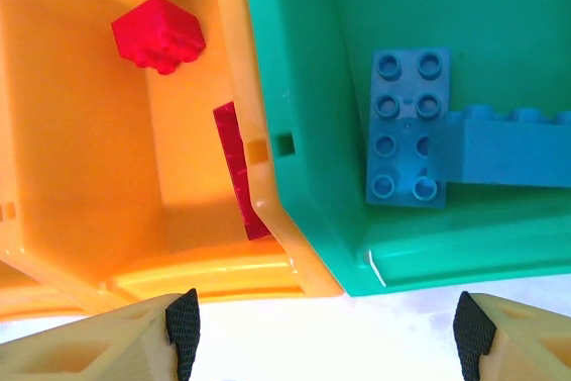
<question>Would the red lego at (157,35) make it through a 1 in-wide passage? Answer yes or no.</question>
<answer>No.</answer>
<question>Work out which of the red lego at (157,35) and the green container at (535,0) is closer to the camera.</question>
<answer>The green container.</answer>
